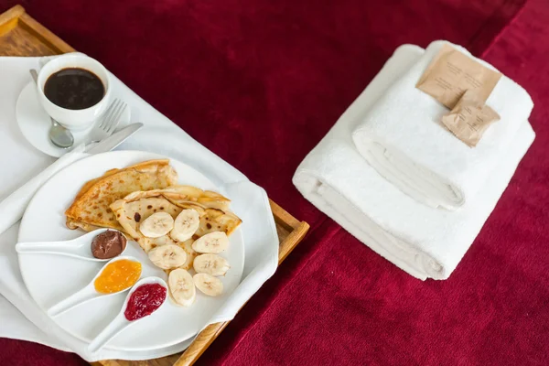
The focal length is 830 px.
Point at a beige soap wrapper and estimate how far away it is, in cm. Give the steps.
Pixel: (457, 77)
Edges: (421, 76), (499, 80)
Size in the image = √((499 - 421)² + (80 - 76)²) = 78 px
Actual size ≈ 11.0 cm
Distance = focal length · actual size / size in the image = 830 · 11.0 / 78 = 117.1 cm
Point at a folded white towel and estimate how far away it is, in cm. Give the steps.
Pixel: (386, 202)
Edges: (318, 144), (472, 239)
Size in the image = √((472 - 318)² + (239 - 144)²) = 181 px
Actual size ≈ 25.2 cm
Distance = focal length · actual size / size in the image = 830 · 25.2 / 181 = 115.6 cm
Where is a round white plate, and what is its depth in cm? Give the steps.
Pixel: (80, 272)
Edges: (29, 204), (201, 327)
Size in the image = √((201 - 29)² + (327 - 204)²) = 211 px
Actual size ≈ 24.4 cm
Distance = focal length · actual size / size in the image = 830 · 24.4 / 211 = 96.0 cm
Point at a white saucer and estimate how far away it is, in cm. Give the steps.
Pixel: (43, 123)
Edges: (16, 115), (128, 123)
Size in the image = √((128 - 16)² + (123 - 115)²) = 112 px
Actual size ≈ 14.4 cm
Distance = focal length · actual size / size in the image = 830 · 14.4 / 112 = 106.7 cm
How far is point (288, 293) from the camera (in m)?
1.160
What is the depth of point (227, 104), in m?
1.300
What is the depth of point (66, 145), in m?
1.041
